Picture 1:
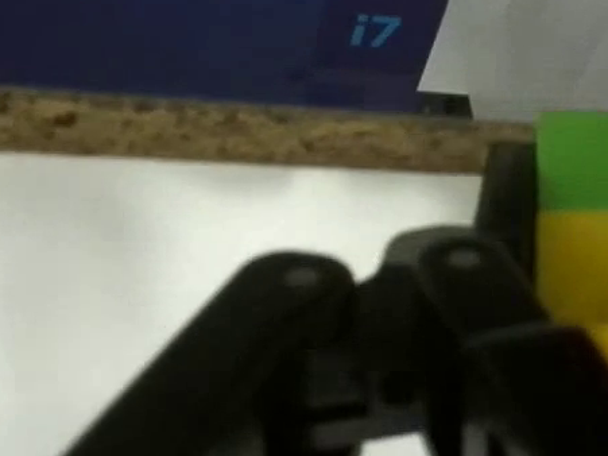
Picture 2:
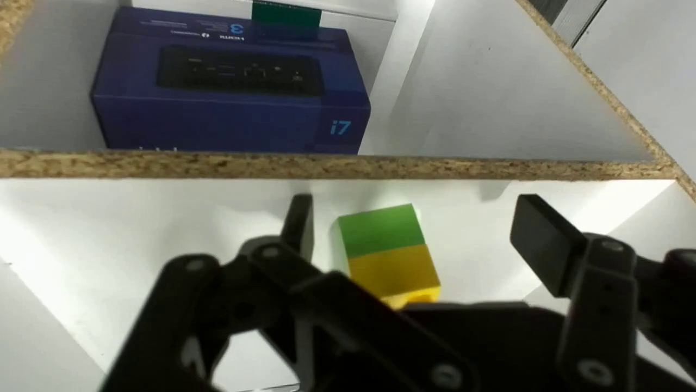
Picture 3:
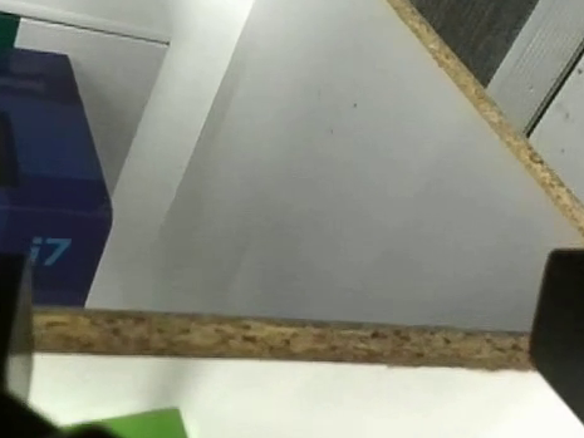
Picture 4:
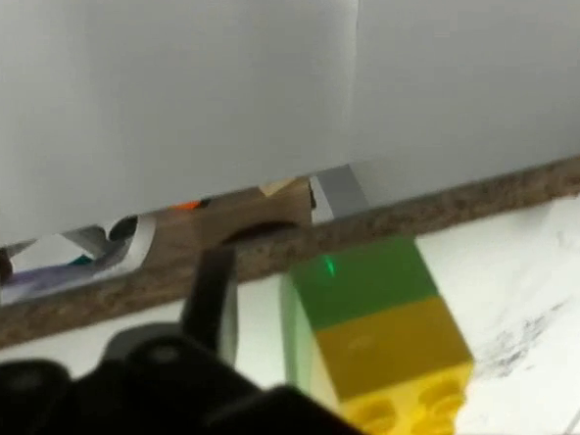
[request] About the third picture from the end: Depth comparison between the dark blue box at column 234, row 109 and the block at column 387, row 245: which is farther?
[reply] The dark blue box.
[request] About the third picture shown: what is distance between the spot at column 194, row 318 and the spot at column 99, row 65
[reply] 0.226 meters.
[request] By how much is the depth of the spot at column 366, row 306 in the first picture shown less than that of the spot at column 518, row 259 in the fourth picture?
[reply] 0.089 meters.
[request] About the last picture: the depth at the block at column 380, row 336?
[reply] 0.162 meters.
